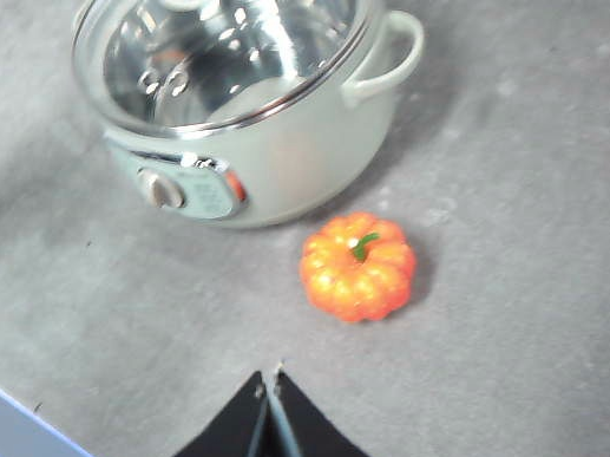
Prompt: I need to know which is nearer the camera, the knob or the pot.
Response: the knob

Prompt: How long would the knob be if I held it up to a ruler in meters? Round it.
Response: around 0.04 m

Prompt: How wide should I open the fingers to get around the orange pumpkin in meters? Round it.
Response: around 0.08 m

